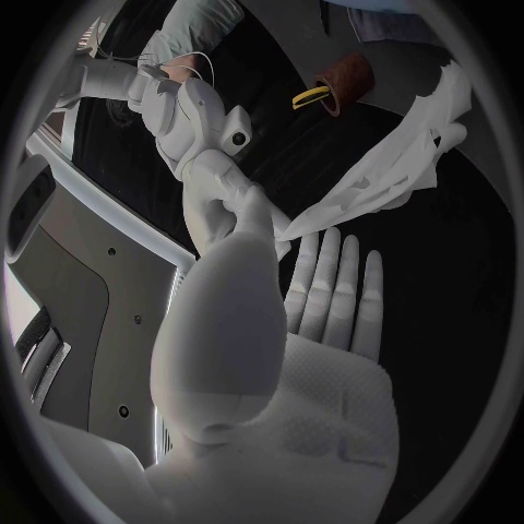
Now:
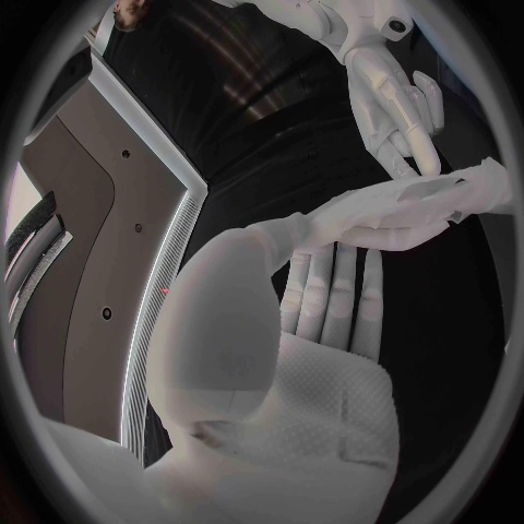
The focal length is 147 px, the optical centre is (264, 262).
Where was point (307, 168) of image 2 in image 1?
[279, 202]
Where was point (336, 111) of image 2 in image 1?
[290, 135]
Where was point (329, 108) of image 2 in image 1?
[283, 136]
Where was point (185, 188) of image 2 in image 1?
[174, 266]
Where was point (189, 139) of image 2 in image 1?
[167, 219]
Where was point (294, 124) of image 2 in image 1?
[257, 167]
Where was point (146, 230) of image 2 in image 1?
[146, 320]
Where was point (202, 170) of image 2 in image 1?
[187, 244]
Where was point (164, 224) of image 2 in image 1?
[162, 307]
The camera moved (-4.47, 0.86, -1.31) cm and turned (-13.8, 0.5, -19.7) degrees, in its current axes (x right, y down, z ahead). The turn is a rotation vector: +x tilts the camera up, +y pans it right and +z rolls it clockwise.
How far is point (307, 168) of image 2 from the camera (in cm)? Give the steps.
Match in image 1: (279, 202)
Lens distortion: too large to triangulate
Estimated depth ≈ 85.6 cm
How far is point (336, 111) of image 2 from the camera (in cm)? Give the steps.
Match in image 1: (290, 135)
Lens distortion: too large to triangulate
Estimated depth ≈ 80.3 cm
